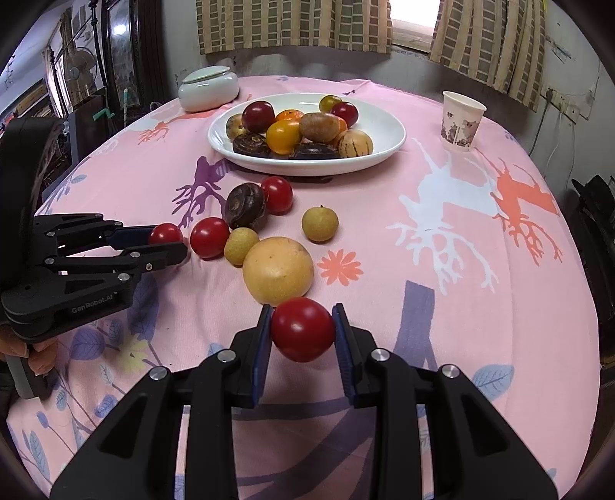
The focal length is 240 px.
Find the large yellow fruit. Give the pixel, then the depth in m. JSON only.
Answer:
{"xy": [278, 269], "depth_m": 0.136}

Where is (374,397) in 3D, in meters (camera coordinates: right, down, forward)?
(0.023, 0.048, 0.065)

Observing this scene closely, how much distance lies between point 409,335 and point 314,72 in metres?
1.103

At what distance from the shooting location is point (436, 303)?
14.6 centimetres

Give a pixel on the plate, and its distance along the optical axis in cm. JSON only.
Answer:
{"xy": [388, 126], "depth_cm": 28.2}

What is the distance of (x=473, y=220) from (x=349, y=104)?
22.3 cm

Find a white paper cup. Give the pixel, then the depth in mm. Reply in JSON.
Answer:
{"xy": [461, 120], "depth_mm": 246}

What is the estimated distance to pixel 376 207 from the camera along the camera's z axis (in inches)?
8.16

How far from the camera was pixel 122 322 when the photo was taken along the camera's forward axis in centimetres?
13.9

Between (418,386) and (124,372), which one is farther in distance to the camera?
(124,372)

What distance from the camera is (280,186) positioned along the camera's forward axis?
7.61 inches

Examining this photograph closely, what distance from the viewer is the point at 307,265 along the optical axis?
0.472 feet

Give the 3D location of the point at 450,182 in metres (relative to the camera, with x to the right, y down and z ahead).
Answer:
(0.171, -0.081, 0.231)

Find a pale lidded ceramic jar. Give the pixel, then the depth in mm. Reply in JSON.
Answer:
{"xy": [208, 88], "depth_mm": 363}

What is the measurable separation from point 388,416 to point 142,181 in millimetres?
340

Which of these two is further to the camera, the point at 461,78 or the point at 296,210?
the point at 461,78

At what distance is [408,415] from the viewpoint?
0.048 metres

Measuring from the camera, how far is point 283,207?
19.7cm

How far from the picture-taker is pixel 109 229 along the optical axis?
13.8cm

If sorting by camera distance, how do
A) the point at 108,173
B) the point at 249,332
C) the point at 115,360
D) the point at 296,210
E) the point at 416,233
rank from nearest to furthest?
the point at 249,332 < the point at 115,360 < the point at 416,233 < the point at 296,210 < the point at 108,173

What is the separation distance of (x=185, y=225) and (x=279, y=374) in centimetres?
15.5
